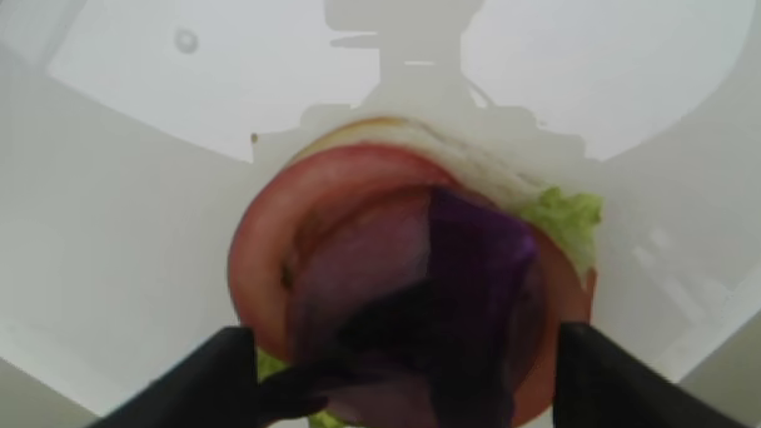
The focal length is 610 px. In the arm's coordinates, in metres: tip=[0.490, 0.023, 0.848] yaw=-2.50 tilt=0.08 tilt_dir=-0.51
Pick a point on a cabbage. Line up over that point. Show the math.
Cabbage: pixel (463, 319)
Where the gripper would land: (407, 349)
Gap right in the image ≈ 0.011 m
Gap up in the image ≈ 0.008 m
Image right, in the arm's axes = (cos(yaw), sin(yaw)) = (cos(-2.50), sin(-2.50)) = (-0.801, -0.598)
Image up, in the arm's axes = (-sin(yaw), cos(yaw)) = (0.598, -0.801)
Move = gap right × image right + gap up × image up = 0.011 × (-0.801, -0.598) + 0.008 × (0.598, -0.801) = (-0.004, -0.013) m
New position = tip + move = (0.490, 0.023) + (-0.004, -0.013) = (0.486, 0.010) m
Length of the move = √((-0.004)² + (-0.013)²) = 0.014 m
Lined up before the move (within 0.02 m)? 0.014 < 0.02, so yes
